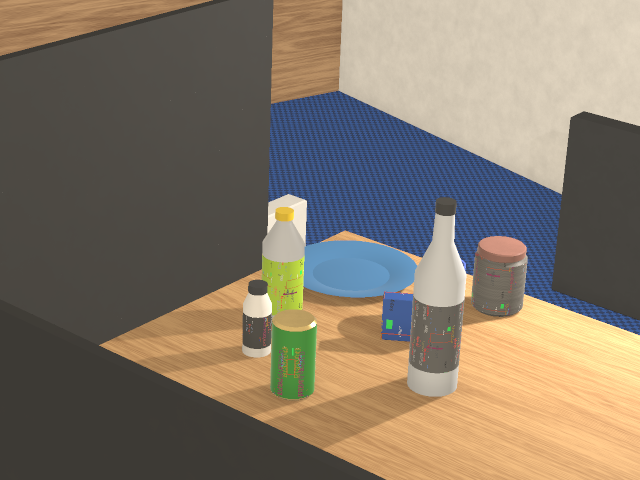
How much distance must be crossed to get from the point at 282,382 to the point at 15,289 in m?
0.526

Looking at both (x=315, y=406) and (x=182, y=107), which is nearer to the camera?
(x=315, y=406)

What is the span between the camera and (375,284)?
2.575 metres

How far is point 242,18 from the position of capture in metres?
2.700

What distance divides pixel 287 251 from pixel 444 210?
13.33 inches

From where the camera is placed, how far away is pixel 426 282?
7.115ft

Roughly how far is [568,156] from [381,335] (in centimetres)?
228.0

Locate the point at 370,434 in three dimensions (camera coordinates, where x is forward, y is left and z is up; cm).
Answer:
(213.2, -7.2, -27.7)

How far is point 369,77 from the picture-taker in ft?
20.611

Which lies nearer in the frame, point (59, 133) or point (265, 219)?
point (59, 133)

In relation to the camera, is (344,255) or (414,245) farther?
(414,245)

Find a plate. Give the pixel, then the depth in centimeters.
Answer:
(356,268), 263.2 centimeters

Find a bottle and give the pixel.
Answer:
(257, 320)

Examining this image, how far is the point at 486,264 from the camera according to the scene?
2.454 m

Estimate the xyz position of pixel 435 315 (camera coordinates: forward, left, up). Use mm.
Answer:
(2182, -169, -110)

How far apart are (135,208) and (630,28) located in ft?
9.350

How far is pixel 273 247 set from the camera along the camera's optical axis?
2.384 metres

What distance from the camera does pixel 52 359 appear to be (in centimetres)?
196.8

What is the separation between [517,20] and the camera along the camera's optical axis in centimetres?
547.4
